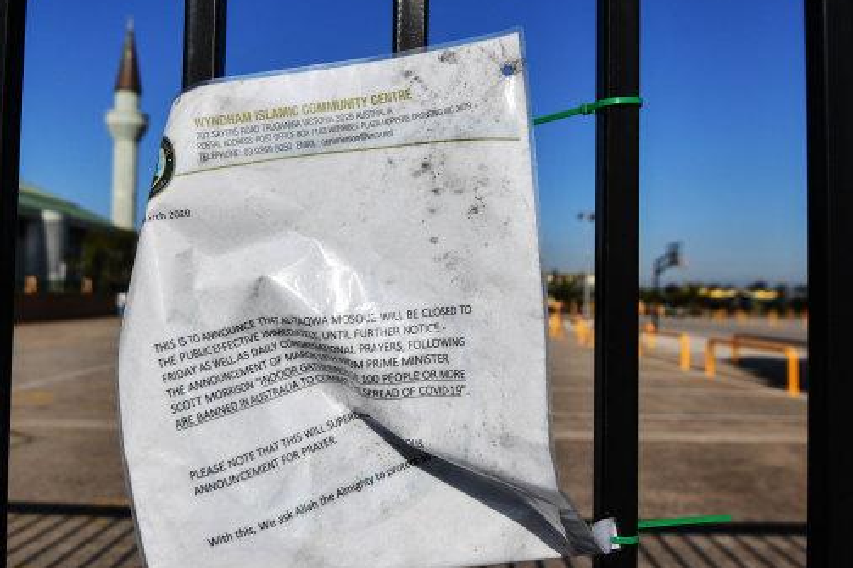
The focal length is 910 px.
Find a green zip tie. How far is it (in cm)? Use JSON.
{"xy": [669, 523], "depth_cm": 50.2}
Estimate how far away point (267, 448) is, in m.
0.48
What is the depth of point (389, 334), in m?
0.48
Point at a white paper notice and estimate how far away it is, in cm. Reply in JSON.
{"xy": [343, 329], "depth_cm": 48.1}
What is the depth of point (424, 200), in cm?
48.6
